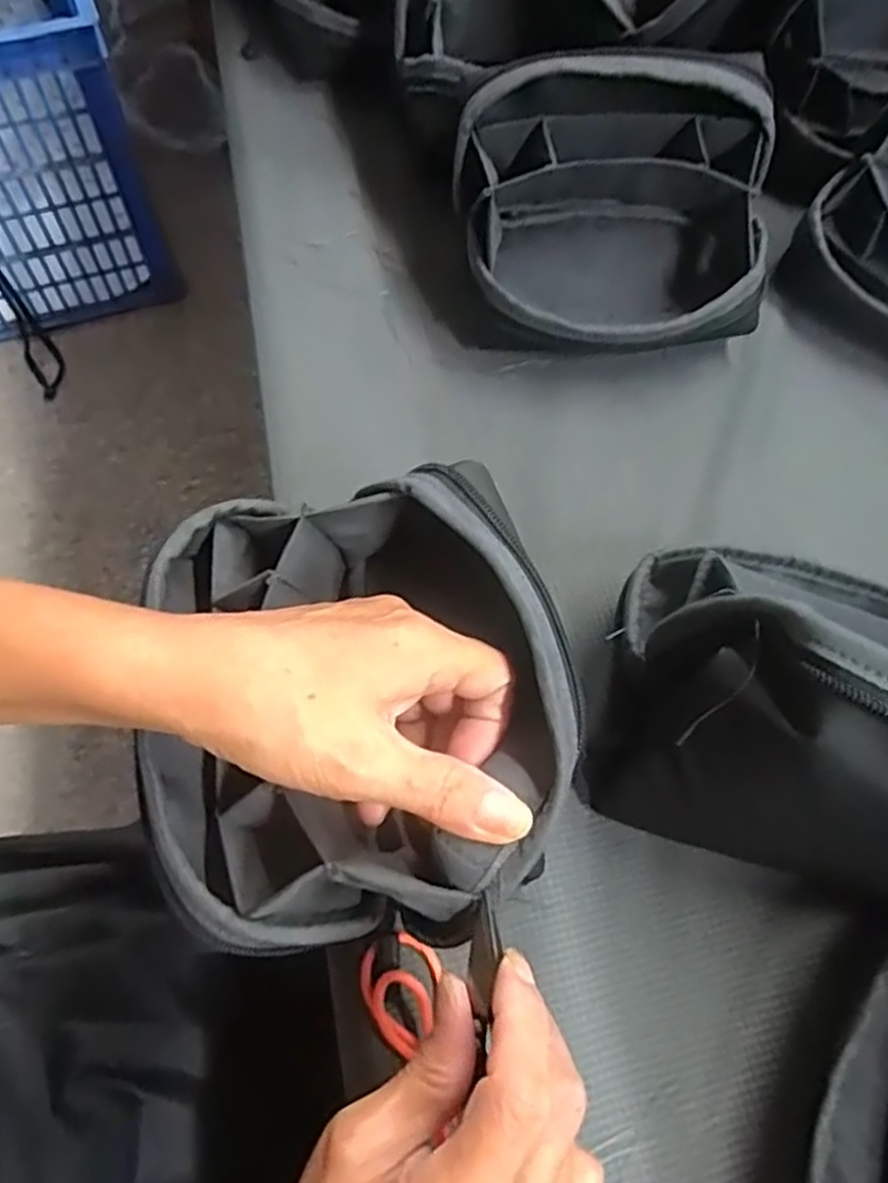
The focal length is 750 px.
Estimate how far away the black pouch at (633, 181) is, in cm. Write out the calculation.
Endpoints: (452, 166), (769, 166)
Physical span ≈ 17.0 cm
Apparent span = 769 - 452 = 317 px
Depth = focal length * physical span / apparent span = 750 * 17.0 / 317 = 40.2 cm
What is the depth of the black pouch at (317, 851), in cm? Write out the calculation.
Endpoints: (437, 464), (437, 945)
Physical span ≈ 16.7 cm
Apparent span = 945 - 464 = 481 px
Depth = focal length * physical span / apparent span = 750 * 16.7 / 481 = 26.0 cm
